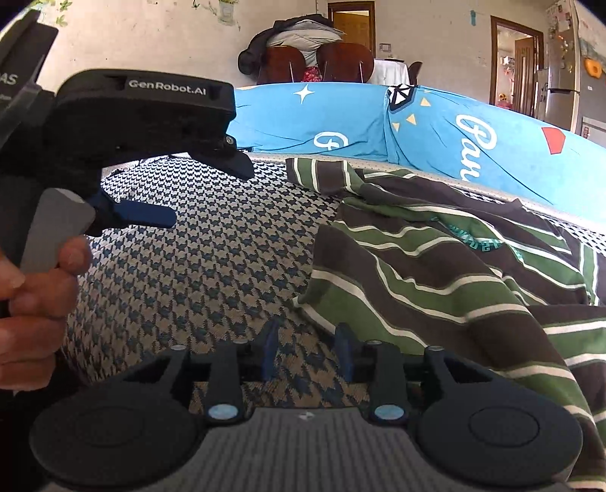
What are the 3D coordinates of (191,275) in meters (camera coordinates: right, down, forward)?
(-0.121, 0.013, 0.283)

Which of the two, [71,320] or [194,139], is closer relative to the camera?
[194,139]

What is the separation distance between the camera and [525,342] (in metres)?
0.150

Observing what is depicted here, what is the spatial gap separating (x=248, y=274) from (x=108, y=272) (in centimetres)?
18.4

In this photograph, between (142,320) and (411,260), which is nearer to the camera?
(142,320)

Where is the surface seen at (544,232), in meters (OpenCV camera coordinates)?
(0.352, -0.045, 0.301)

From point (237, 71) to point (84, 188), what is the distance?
75.57 inches

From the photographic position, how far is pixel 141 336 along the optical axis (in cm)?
21.2

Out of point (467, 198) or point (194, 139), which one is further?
point (467, 198)

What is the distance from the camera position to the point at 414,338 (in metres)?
0.198

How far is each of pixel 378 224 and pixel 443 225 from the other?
0.081 m

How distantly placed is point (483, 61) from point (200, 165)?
4.270 meters

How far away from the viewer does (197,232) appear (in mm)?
361

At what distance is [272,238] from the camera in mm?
338

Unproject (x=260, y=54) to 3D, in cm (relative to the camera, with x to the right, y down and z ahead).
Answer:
(-28.2, -131.3, 140.3)

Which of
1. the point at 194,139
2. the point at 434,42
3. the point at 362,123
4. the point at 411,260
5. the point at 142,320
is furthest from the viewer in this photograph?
the point at 434,42

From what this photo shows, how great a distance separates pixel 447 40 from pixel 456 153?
4.023 meters

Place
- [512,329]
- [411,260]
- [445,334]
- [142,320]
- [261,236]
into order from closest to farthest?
[512,329] < [445,334] < [142,320] < [411,260] < [261,236]

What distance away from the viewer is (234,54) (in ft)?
4.717

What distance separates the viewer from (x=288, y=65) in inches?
57.69

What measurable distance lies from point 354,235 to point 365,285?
125mm

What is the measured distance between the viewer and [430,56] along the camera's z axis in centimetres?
288.7

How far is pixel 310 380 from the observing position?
18.1 cm
